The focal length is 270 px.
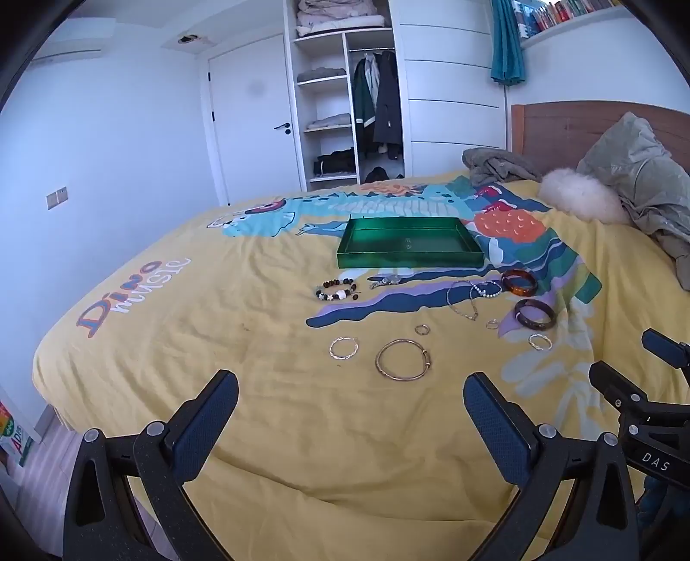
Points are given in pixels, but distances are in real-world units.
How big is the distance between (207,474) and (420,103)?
192.0 centimetres

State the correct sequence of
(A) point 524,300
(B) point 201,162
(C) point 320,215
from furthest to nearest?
(B) point 201,162
(C) point 320,215
(A) point 524,300

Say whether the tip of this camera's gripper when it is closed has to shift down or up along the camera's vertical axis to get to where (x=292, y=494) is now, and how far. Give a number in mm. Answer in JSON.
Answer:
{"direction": "down", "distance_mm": 161}

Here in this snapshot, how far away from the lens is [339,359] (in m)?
0.345

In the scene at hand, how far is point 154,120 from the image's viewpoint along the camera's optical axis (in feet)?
4.449

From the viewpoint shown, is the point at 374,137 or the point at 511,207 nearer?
the point at 511,207

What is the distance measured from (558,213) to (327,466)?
0.710 meters

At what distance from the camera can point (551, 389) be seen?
23.8 cm

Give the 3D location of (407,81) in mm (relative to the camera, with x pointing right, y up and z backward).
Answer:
(364, 1358, -1271)

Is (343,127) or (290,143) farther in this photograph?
(290,143)

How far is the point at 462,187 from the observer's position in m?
1.019

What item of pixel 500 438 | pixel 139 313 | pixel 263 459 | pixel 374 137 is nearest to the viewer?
pixel 500 438

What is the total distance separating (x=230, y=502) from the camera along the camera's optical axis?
0.611ft

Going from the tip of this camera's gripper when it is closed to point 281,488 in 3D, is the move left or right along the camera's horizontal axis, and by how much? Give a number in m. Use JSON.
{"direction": "left", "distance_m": 0.069}

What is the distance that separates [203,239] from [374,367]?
2.642ft

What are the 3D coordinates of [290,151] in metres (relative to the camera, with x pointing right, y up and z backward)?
(-0.546, 1.300, -2.130)

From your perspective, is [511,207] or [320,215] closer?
[511,207]

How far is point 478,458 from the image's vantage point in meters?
0.208

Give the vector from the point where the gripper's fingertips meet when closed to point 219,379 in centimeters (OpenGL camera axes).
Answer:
(-5.0, 0.2, 4.1)

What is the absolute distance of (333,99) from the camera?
182.7 cm

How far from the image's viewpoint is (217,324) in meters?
0.420

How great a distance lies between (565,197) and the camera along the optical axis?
47.4 cm

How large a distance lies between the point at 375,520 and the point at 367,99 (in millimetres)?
2015

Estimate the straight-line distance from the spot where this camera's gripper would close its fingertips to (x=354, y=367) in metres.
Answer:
0.210

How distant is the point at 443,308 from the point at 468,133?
160.7cm

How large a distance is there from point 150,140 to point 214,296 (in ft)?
6.564

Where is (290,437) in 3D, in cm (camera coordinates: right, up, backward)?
(-6.7, -15.7, -25.6)
